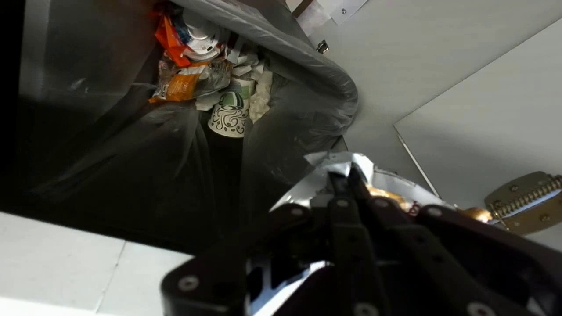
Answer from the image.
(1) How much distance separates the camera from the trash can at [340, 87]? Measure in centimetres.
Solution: 42.2 cm.
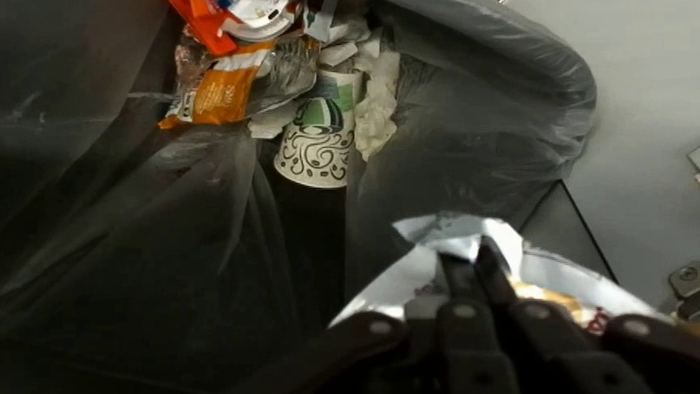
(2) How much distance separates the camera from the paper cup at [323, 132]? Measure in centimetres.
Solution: 57.3 cm.
